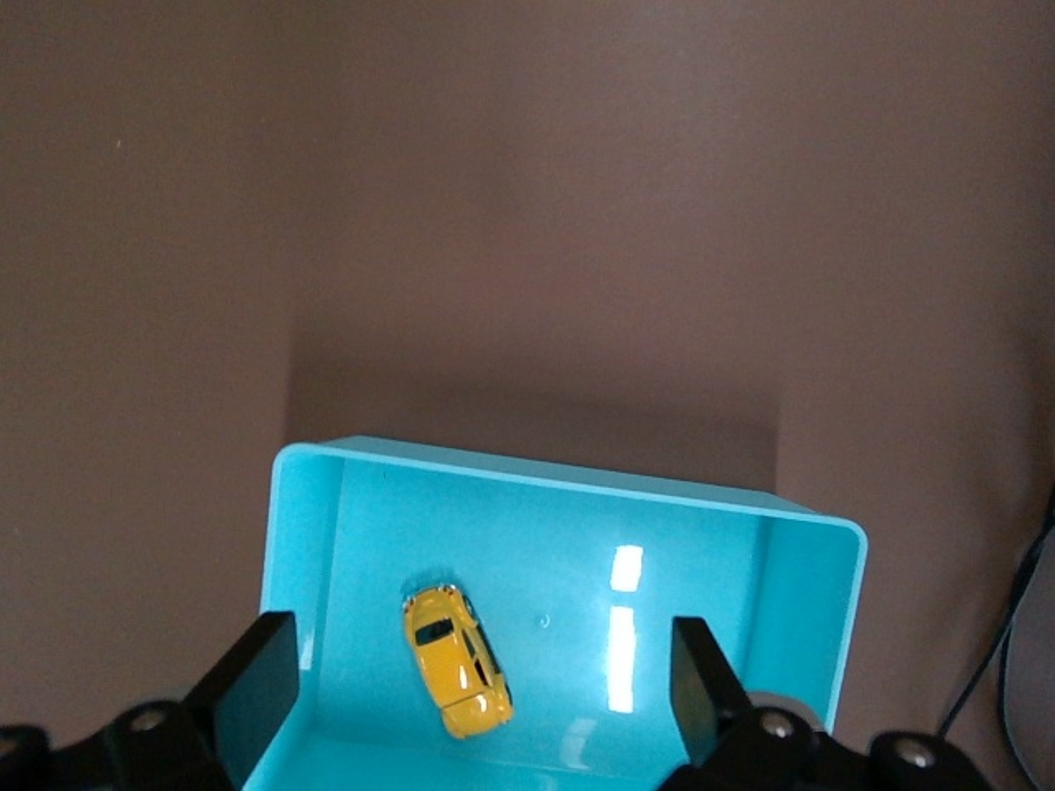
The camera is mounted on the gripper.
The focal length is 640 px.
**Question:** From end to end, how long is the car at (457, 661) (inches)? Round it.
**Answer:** Estimated 4 inches.

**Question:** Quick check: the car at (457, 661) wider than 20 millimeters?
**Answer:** yep

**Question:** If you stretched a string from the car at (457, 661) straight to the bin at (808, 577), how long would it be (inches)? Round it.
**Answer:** The distance is about 9 inches.

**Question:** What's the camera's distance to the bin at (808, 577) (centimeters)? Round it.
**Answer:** Around 39 centimeters.

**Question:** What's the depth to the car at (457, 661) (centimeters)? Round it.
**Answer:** That's 41 centimeters.

